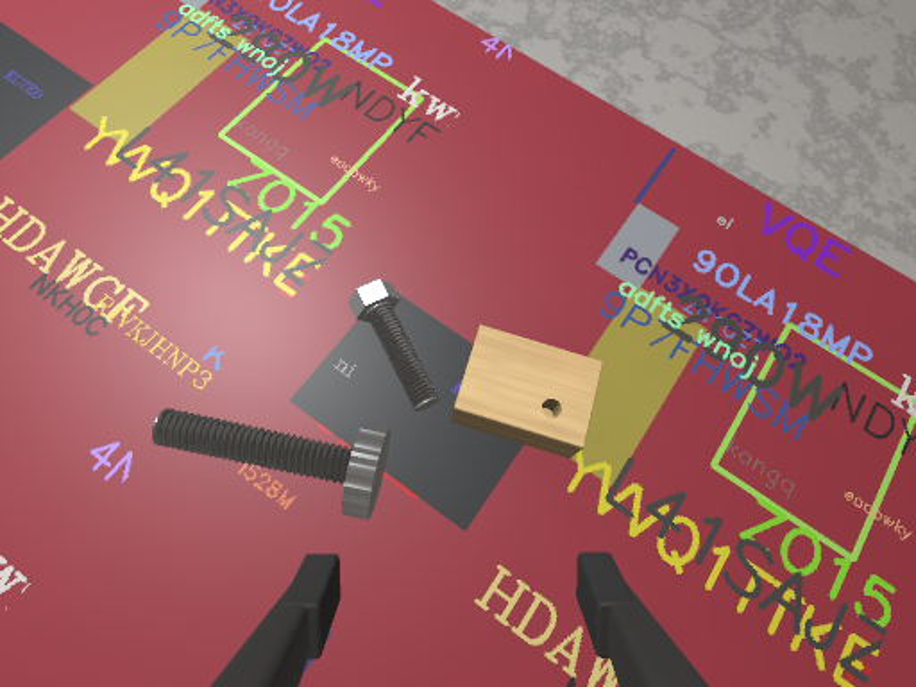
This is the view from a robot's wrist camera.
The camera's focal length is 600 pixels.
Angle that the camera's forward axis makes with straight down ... 21 deg
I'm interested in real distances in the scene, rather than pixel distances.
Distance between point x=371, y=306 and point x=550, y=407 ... 11.6 cm
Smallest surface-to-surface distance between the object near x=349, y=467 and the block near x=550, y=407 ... 3.4 cm
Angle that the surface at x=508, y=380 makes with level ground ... 0 deg
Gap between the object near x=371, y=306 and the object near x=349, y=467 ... 1.9 cm
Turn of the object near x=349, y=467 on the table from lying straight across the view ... 11 deg
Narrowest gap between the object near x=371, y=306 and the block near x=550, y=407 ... 1.0 cm
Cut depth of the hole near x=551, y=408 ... 2.0 cm
